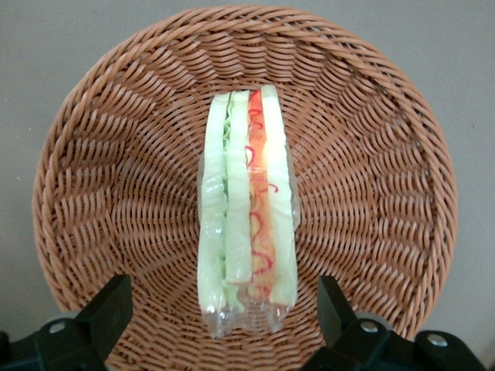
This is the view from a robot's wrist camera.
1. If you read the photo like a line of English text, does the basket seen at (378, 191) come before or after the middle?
after
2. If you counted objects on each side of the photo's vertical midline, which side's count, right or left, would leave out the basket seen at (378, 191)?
left
